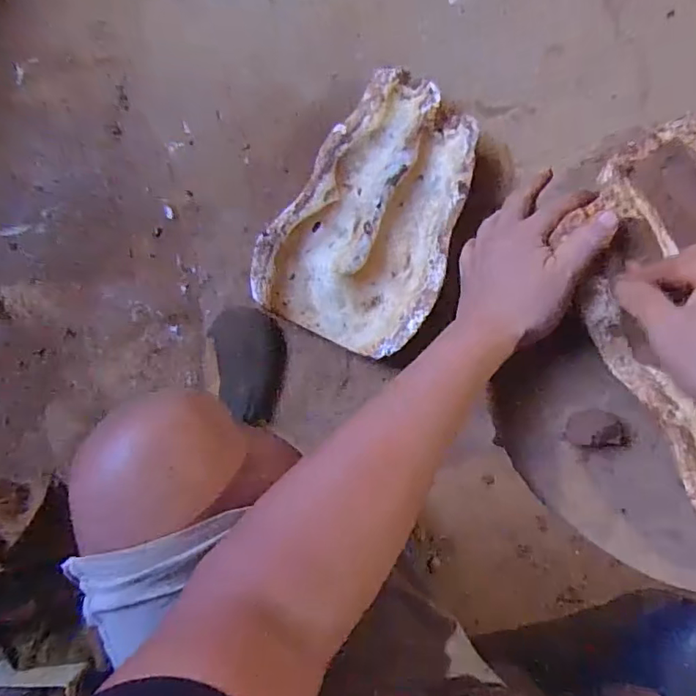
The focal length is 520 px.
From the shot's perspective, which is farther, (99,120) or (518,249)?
(99,120)

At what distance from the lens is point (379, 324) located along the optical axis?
26.69 inches

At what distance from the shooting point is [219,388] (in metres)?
0.698

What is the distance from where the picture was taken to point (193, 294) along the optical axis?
72.9 cm

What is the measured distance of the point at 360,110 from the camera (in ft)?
2.237

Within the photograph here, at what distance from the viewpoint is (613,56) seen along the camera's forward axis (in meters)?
0.734

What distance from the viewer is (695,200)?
1.311 feet

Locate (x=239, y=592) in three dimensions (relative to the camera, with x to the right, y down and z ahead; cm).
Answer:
(-5.6, 12.7, 27.0)

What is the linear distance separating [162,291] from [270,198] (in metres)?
0.202

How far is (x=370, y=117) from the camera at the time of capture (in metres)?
0.685

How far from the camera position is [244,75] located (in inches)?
30.07

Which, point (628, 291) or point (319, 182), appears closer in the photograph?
point (628, 291)

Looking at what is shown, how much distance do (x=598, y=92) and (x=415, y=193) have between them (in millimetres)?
303

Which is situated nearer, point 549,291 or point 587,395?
point 549,291

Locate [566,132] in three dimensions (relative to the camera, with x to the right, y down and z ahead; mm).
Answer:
(303, -299, 720)

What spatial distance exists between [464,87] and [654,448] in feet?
1.872

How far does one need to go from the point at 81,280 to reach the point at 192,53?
14.30 inches

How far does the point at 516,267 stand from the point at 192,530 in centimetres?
28.3

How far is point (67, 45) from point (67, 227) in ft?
0.823

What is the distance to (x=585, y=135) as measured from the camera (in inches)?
28.25

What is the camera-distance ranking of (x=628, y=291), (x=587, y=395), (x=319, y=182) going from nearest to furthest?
(x=628, y=291) → (x=587, y=395) → (x=319, y=182)

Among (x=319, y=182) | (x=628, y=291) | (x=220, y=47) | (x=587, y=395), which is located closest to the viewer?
(x=628, y=291)

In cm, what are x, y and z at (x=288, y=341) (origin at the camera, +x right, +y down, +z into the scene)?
(-8.3, -1.0, 72.1)
